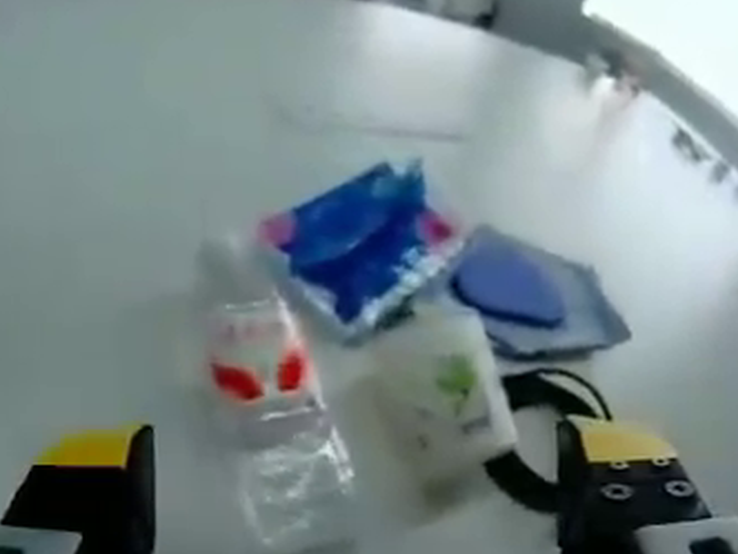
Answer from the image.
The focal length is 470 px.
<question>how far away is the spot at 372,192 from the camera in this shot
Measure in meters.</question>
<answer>0.342 m.</answer>
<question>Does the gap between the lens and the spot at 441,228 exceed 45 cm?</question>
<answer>No.</answer>
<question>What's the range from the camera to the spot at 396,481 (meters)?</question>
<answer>0.248 m.</answer>
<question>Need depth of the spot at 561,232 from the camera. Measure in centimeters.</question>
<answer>50.2 cm.</answer>
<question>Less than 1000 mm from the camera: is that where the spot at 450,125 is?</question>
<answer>Yes.</answer>
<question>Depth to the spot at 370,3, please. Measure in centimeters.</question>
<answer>98.1 cm.</answer>
